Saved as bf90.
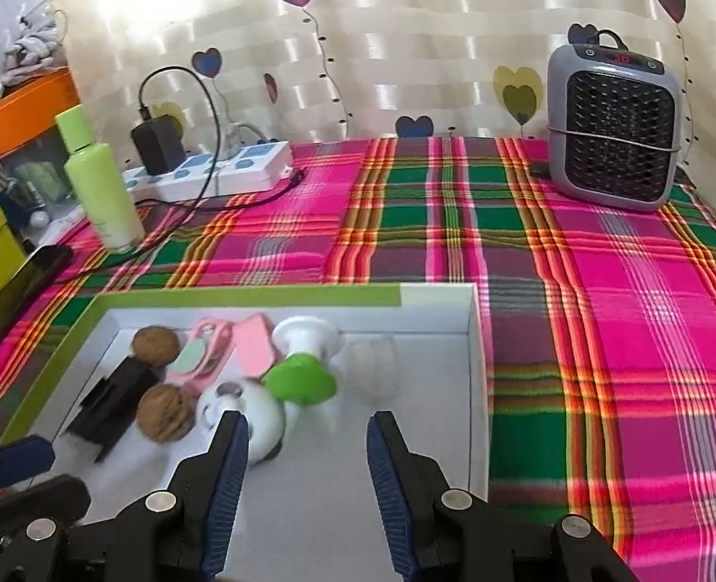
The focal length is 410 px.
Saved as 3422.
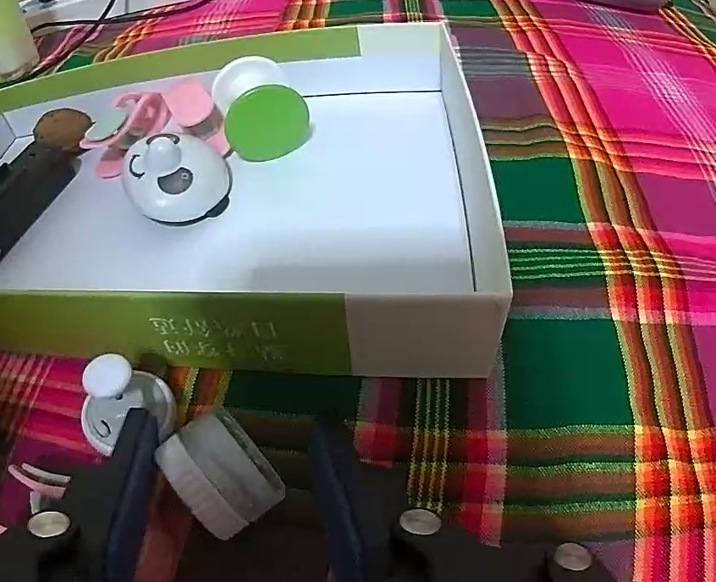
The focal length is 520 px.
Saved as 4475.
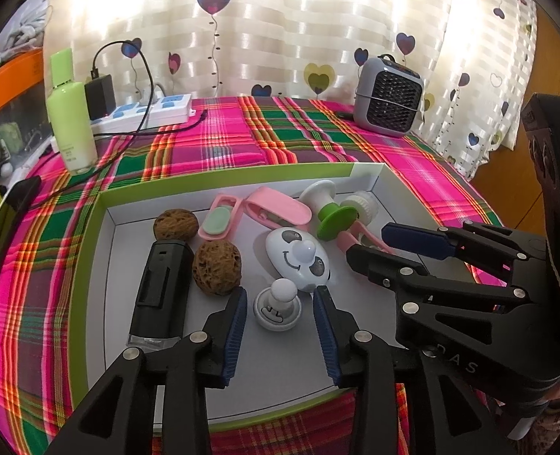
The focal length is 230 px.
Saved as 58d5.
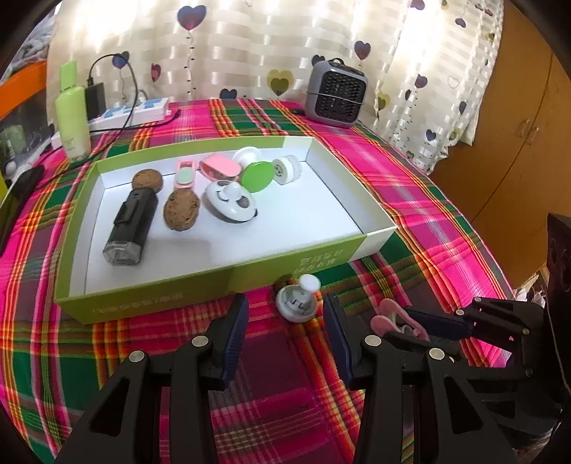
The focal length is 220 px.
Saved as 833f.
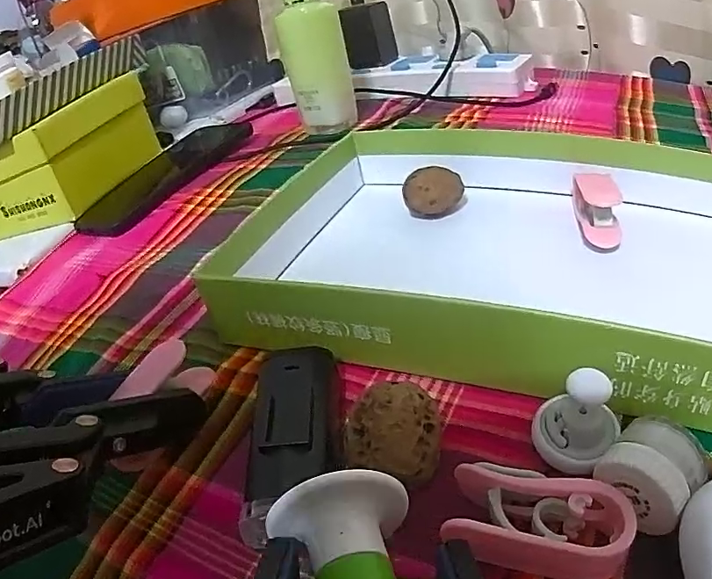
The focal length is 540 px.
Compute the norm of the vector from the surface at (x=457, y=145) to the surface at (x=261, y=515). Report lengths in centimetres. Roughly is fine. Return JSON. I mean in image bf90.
{"answer_cm": 40}
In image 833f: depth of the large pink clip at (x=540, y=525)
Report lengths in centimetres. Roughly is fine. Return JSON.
{"answer_cm": 12}
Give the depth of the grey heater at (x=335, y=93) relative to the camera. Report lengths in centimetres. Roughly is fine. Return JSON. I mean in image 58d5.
{"answer_cm": 33}
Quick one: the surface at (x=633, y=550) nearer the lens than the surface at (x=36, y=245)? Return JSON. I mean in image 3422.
{"answer": true}
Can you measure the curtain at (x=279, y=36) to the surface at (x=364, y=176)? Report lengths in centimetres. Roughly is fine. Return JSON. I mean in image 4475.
{"answer_cm": 36}
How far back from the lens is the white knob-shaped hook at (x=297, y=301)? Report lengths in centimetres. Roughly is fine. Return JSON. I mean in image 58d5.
{"answer_cm": 12}
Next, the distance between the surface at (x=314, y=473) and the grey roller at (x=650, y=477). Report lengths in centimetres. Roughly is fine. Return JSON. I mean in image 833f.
{"answer_cm": 9}
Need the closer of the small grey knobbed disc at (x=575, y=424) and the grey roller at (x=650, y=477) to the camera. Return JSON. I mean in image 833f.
{"answer": "grey roller"}
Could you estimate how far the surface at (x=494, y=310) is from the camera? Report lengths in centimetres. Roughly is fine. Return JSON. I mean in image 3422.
{"answer_cm": 12}
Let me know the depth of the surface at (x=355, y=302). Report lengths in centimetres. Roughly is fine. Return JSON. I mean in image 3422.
{"answer_cm": 12}
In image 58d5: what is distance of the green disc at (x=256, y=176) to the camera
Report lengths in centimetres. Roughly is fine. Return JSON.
{"answer_cm": 19}
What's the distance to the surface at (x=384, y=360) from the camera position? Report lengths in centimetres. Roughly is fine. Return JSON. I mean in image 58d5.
{"answer_cm": 6}
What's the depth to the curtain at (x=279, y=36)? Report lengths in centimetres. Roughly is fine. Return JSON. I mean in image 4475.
{"answer_cm": 34}
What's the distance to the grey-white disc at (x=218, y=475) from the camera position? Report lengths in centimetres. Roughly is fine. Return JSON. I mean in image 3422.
{"answer_cm": 10}
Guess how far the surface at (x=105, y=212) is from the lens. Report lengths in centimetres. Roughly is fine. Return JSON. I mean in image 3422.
{"answer_cm": 19}
